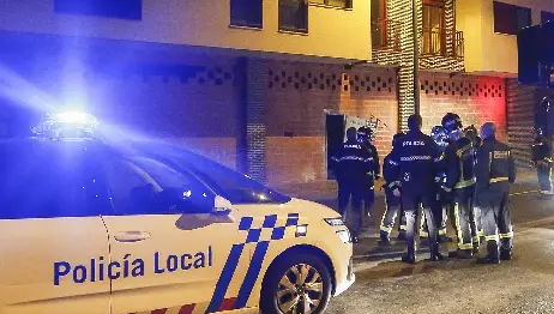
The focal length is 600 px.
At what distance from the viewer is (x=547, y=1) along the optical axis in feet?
79.9

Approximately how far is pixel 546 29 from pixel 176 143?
10.2m

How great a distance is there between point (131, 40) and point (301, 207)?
11.5m

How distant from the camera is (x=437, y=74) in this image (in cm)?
2194

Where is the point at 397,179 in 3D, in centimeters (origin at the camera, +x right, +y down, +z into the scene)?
(162, 29, 794)

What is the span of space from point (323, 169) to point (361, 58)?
3.77 m

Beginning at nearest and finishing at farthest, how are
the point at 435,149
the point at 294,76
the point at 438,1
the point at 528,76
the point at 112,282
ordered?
the point at 112,282, the point at 435,149, the point at 528,76, the point at 294,76, the point at 438,1

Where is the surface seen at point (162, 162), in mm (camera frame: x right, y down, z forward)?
(-881, 34, 4823)

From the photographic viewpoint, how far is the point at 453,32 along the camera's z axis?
73.4ft

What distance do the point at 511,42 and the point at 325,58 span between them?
9.15 m

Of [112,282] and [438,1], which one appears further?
[438,1]

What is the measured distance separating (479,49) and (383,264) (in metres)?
16.4

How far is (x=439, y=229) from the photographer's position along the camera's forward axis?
8335mm

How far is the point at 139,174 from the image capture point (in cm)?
500

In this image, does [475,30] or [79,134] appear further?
[475,30]

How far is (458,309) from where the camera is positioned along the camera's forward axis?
5.38 m

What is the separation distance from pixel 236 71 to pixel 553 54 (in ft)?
32.0

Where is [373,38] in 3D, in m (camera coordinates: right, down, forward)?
(3.37, -4.11, 20.43)

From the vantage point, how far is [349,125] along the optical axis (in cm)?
1981

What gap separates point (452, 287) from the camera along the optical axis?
6.22 m

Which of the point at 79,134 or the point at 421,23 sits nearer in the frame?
the point at 79,134

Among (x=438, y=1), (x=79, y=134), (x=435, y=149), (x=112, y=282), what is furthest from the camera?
(x=438, y=1)

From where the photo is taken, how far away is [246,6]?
56.5ft
